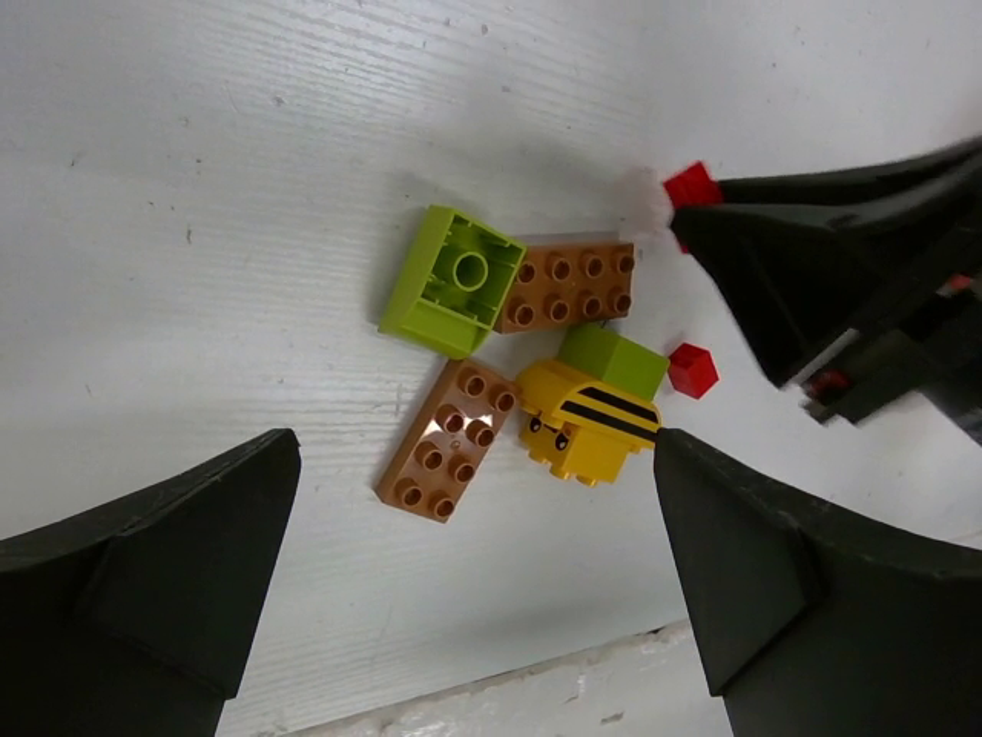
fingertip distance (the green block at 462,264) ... 7.9 cm.
